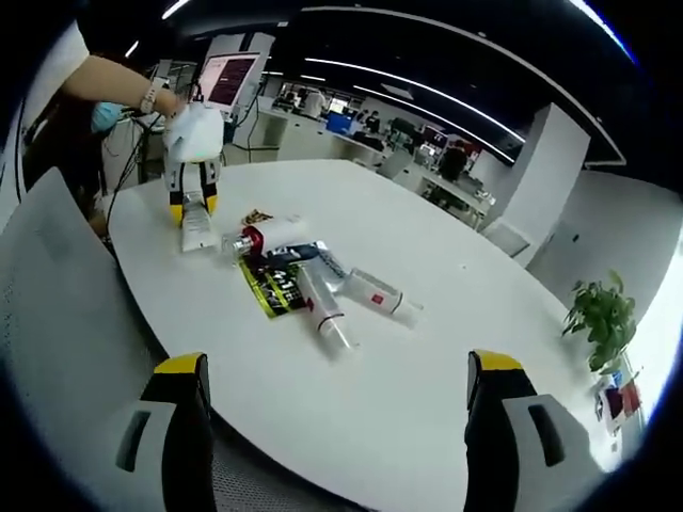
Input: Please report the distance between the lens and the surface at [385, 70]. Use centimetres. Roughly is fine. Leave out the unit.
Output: 358
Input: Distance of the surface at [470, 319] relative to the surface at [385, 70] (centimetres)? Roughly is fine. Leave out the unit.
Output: 530
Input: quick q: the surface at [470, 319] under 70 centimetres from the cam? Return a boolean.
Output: true
